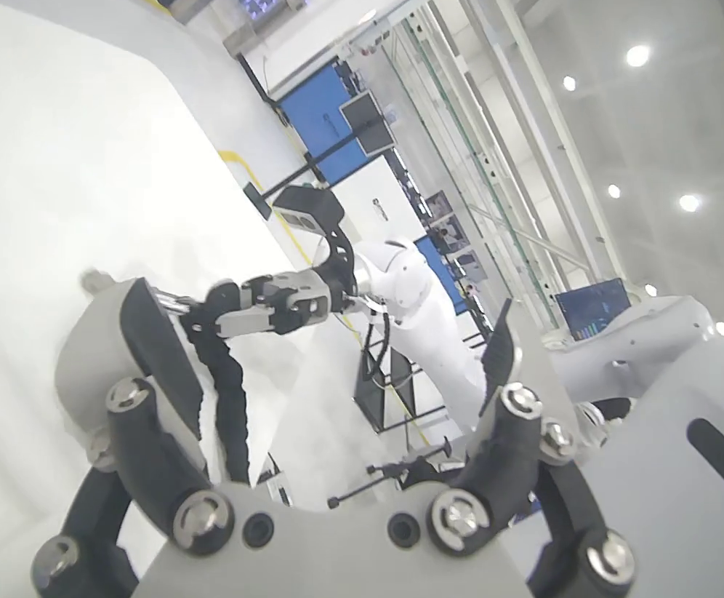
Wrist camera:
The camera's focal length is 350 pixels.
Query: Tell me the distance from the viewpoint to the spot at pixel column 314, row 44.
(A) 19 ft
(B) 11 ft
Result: (B)
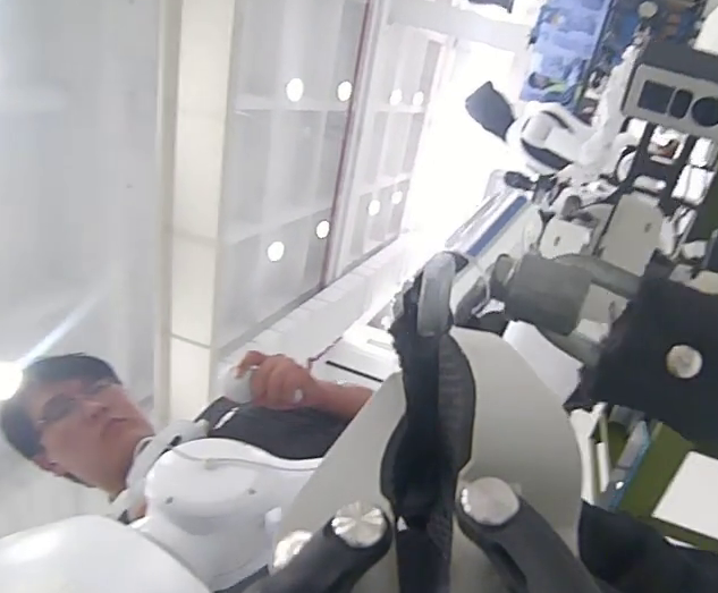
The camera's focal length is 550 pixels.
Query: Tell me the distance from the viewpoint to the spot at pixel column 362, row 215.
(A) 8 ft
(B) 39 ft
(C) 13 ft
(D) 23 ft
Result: (D)
